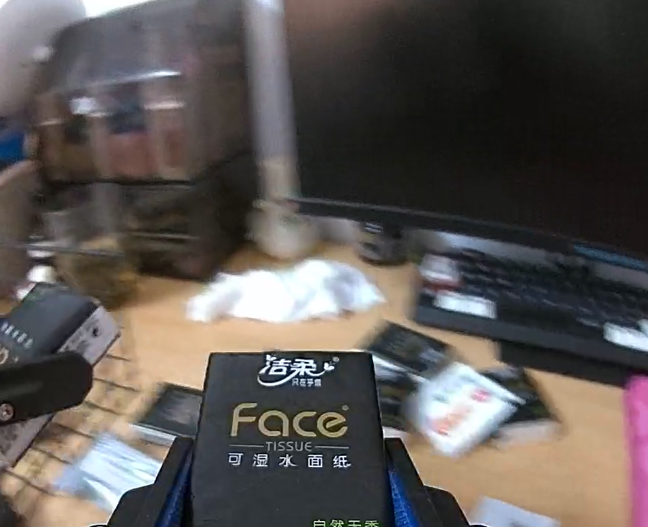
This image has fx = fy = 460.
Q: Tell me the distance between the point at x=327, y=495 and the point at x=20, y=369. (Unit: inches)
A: 3.7 in
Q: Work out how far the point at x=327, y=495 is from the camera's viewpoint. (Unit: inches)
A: 3.6 in
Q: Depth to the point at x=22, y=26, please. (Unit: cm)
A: 43.9 cm
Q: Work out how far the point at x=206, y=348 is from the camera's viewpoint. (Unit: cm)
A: 39.9 cm
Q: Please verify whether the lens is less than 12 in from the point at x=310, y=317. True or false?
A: False
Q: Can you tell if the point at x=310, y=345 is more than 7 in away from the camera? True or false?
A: True
